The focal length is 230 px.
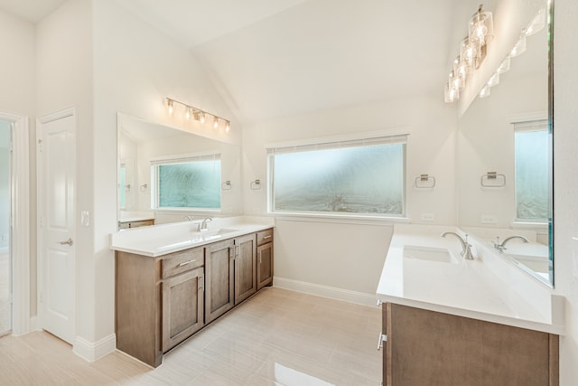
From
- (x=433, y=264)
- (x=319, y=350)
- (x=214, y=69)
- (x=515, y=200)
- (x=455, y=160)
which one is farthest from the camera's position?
(x=214, y=69)

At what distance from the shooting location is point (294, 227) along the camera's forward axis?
3.36 meters

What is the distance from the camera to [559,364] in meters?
0.88

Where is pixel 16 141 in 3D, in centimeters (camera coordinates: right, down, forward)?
(-261, -49, 225)

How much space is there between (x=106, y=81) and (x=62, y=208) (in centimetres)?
123

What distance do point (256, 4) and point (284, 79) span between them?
0.85 m

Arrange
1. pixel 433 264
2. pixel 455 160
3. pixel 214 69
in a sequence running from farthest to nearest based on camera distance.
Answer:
pixel 214 69, pixel 455 160, pixel 433 264

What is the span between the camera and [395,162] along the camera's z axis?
2877 mm

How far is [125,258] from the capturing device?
6.63 feet

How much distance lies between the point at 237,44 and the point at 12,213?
2.88 meters

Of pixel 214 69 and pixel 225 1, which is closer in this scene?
pixel 225 1

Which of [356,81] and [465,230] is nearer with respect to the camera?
[465,230]

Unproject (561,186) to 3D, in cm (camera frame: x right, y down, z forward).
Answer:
(99, -2, 85)

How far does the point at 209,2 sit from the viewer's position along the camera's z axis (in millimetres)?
2215

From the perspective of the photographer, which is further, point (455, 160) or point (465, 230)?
point (455, 160)

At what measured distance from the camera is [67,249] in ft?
7.02

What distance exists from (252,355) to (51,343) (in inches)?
72.8

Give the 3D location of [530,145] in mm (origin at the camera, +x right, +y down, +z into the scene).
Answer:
(1134, -225, 1102)

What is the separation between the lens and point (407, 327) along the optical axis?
3.64 feet

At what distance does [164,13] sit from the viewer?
7.62ft

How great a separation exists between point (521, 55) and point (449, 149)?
1.53 meters

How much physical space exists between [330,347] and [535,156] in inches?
79.3

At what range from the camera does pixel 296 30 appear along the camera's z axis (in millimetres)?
2430
